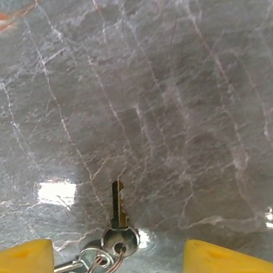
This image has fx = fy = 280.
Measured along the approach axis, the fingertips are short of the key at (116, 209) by 1.3 centimeters.
